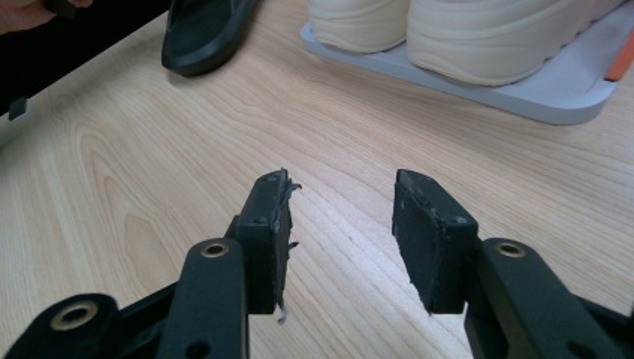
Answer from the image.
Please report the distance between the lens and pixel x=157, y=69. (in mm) 366 millimetres.
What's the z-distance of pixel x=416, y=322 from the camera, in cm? 14.6 centimetres.
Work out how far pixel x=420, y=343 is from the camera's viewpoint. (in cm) 14.1 centimetres.
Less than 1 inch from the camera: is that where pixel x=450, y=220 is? No.
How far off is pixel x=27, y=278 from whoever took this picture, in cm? 22.9 centimetres.
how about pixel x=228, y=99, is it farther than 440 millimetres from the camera No.
